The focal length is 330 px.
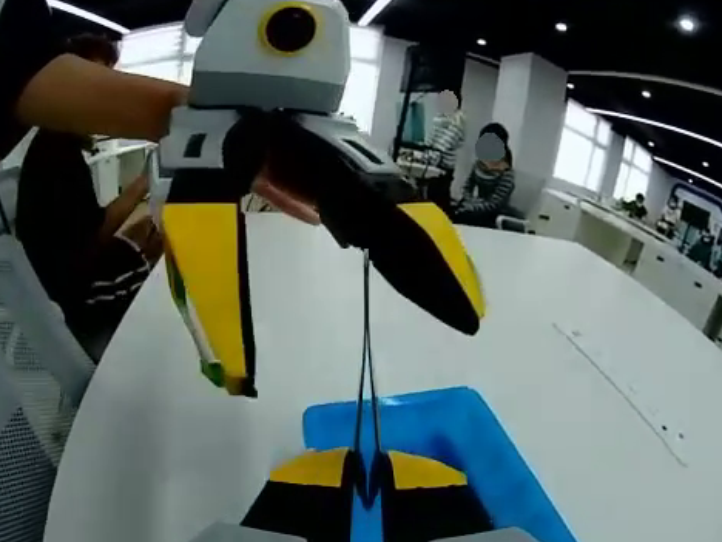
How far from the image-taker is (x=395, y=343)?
334 millimetres

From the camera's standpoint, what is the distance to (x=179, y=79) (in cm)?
336.9

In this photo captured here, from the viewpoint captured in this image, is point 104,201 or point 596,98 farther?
point 596,98

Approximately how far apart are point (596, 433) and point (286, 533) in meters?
0.32

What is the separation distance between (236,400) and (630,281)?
39.81 inches

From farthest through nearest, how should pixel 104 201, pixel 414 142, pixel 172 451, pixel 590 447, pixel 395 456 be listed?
pixel 104 201, pixel 414 142, pixel 590 447, pixel 172 451, pixel 395 456

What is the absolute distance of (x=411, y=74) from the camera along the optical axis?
172.1cm

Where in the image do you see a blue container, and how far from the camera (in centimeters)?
(500, 468), 16.3 centimeters

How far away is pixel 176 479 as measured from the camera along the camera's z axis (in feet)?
0.52

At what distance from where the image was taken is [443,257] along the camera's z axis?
0.11 metres

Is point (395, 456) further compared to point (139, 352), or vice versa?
point (139, 352)

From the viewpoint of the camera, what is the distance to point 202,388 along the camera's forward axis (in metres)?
0.24

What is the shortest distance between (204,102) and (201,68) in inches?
0.68

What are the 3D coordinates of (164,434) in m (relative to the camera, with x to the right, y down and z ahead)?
(-0.148, 0.117, 0.187)

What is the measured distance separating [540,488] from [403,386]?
6.25 inches

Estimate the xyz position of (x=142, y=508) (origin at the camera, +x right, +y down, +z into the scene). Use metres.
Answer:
(-0.142, 0.144, 0.129)

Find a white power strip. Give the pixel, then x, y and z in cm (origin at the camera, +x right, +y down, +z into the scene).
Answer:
(622, 382), at (33.9, 13.4, 30.2)

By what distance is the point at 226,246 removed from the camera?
0.273 feet

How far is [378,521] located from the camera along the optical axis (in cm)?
15.6
